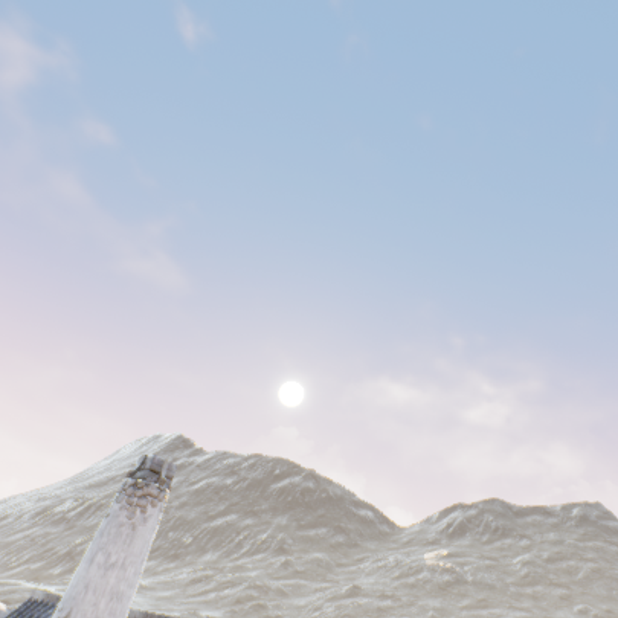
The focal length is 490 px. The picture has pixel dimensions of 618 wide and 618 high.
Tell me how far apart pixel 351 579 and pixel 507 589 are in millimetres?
24151

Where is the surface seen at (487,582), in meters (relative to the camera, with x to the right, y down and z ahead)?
(28.32, 43.10, 71.98)

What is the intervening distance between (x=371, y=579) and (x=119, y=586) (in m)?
79.3

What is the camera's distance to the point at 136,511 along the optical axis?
25.3 feet

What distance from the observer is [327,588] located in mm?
72031

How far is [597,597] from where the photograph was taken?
6840 centimetres

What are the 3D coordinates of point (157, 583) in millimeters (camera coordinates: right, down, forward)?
(-20861, 40135, 73151)

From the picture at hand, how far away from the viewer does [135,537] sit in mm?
7536

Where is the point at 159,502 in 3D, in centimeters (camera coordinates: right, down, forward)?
(-224, 310, 798)

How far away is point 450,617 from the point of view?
197 ft

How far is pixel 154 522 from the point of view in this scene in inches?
309

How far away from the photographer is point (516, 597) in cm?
6791

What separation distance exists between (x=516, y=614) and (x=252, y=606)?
3475 cm

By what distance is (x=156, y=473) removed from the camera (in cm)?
821

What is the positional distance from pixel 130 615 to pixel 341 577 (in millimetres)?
77896

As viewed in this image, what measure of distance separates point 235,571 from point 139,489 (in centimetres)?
7991

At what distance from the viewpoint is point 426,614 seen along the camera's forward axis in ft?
198
